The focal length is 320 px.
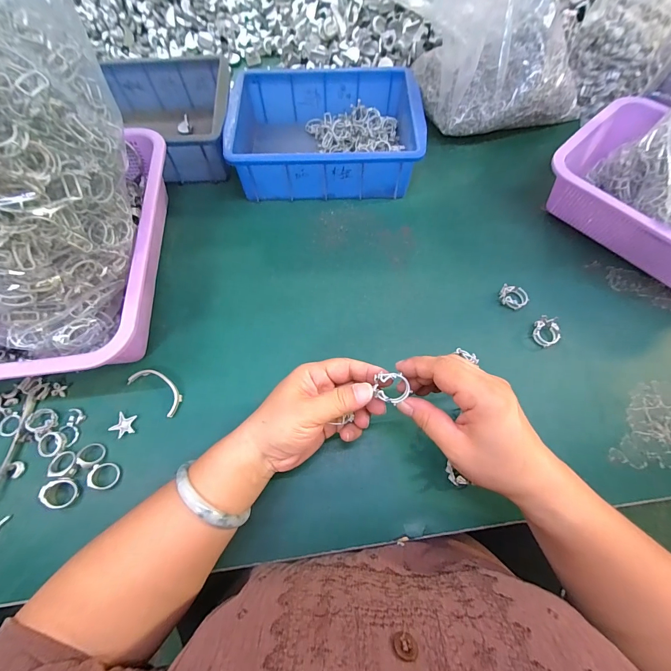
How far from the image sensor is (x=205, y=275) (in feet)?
1.310

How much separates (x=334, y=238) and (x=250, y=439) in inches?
10.82

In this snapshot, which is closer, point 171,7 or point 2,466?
point 2,466

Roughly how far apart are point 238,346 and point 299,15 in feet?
2.001

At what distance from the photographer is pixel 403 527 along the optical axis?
0.945ft

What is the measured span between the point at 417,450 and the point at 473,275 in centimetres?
22.1

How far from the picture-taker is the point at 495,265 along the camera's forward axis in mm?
399

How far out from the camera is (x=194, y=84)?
47.9 cm

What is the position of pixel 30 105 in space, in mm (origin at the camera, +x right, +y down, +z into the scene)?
(-194, -146, 205)

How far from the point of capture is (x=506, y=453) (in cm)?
20.6

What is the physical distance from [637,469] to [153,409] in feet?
1.560

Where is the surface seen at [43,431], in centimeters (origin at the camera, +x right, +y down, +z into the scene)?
(-28.5, 9.4, 31.5)

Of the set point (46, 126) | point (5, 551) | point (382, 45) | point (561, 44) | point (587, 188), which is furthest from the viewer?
point (382, 45)

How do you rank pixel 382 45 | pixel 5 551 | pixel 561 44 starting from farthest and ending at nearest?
1. pixel 382 45
2. pixel 561 44
3. pixel 5 551

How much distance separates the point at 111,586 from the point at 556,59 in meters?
0.720

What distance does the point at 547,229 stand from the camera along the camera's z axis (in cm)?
41.7

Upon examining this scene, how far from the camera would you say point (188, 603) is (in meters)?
0.244

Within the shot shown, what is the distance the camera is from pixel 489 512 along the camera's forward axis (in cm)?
29.1

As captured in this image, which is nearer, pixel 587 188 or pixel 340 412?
pixel 340 412

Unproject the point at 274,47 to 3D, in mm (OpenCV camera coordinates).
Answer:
(-106, -499, 558)

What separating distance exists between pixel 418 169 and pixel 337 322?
0.867ft

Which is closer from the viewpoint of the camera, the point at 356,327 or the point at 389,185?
the point at 356,327

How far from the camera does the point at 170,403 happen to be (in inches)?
12.97
